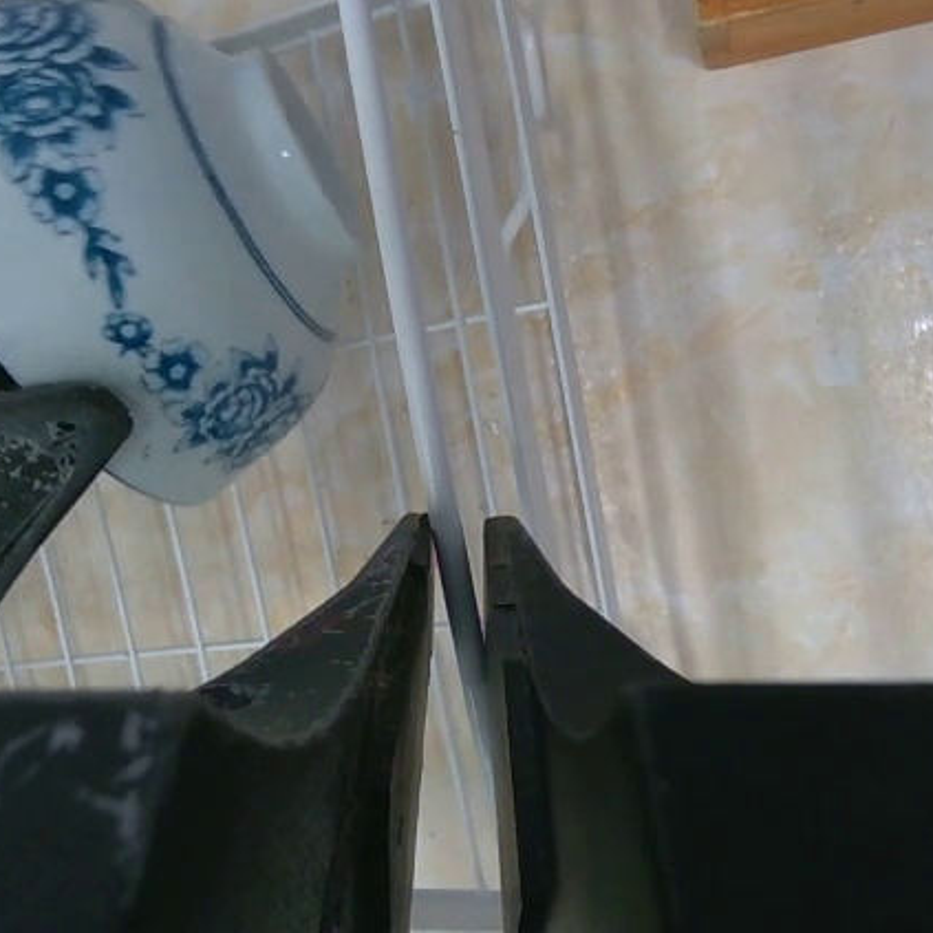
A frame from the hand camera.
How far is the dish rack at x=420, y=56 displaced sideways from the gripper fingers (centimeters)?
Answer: Left: 1.5 cm.
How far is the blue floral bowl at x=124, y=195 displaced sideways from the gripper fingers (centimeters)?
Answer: Left: 5.5 cm.
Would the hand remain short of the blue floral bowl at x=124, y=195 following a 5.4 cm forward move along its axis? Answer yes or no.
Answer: No.
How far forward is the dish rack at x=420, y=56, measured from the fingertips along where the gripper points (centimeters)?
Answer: ~18.0 cm.
